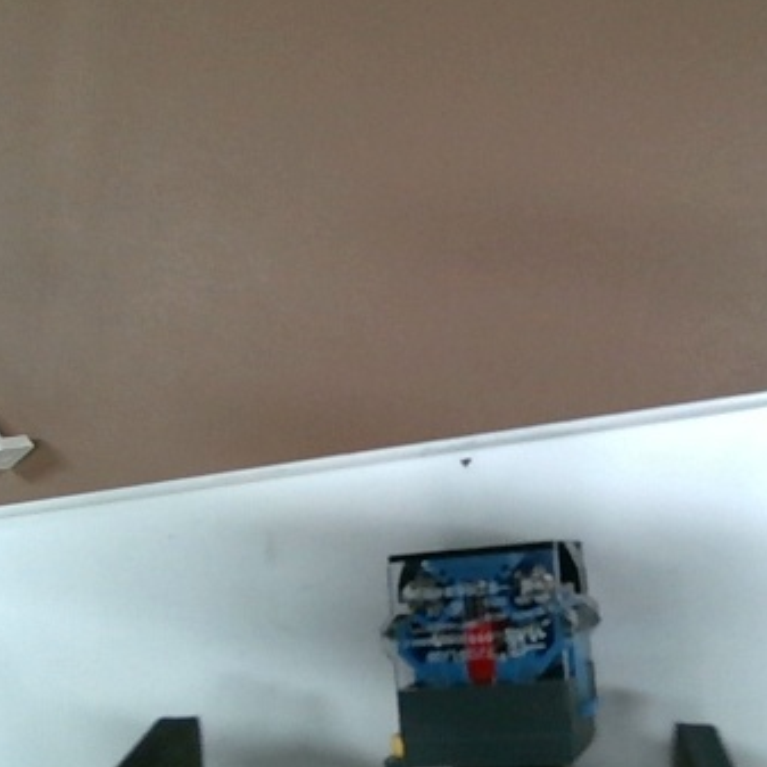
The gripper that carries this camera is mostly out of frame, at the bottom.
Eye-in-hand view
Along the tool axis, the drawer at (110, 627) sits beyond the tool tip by 1.7 inches.
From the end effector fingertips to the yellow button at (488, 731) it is 0.9 inches.
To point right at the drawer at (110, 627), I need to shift 3.2 inches to the left and 0.3 inches up.
